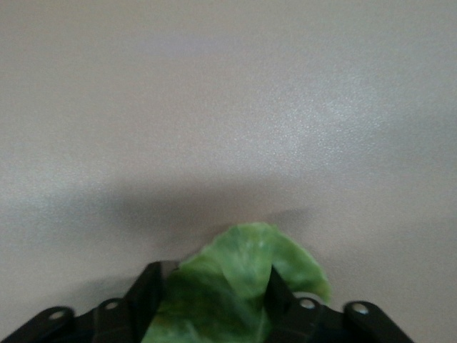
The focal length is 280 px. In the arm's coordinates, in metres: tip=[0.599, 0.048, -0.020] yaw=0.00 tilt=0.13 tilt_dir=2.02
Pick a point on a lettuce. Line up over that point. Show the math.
Lettuce: pixel (243, 276)
Where the gripper would land: (212, 273)
Error right in the picture: about 0.019 m
Error up in the picture: about 0.010 m
Picture right, in the arm's axes = (cos(yaw), sin(yaw)) = (cos(0.00), sin(0.00)) = (1.000, 0.000)
Picture up, in the arm's axes = (-sin(yaw), cos(yaw)) = (0.000, 1.000)
Move = error right * picture right + error up * picture up = 0.019 * (1.000, 0.000) + 0.010 * (0.000, 1.000) = (0.019, 0.010) m
New position = tip + move = (0.599, 0.048) + (0.019, 0.010) = (0.618, 0.058) m
Distance to move = sqrt(0.019^2 + 0.010^2) = 0.021 m
Lined up to begin with (within 0.02 m)? 0.021 >= 0.02, so no
